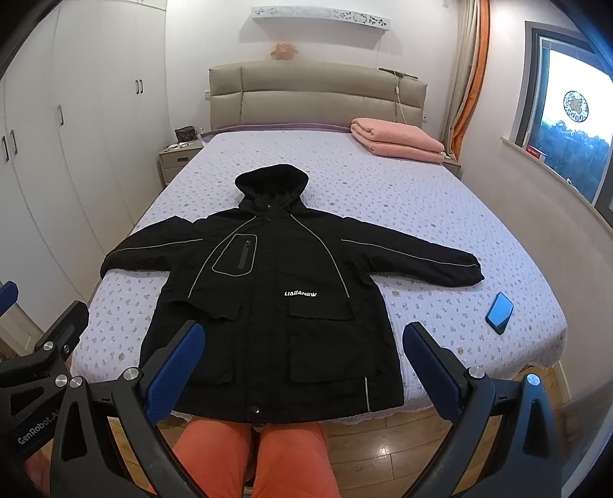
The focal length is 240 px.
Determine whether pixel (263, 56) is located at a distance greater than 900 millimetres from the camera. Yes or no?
Yes
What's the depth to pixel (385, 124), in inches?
Roughly 59.5 inches
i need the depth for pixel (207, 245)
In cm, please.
Roughly 60.9 centimetres
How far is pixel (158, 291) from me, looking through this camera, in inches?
Roughly 21.5 inches
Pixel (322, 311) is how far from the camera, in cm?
Roughly 47.4 centimetres
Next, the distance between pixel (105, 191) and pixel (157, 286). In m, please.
Roughly 1.173 metres
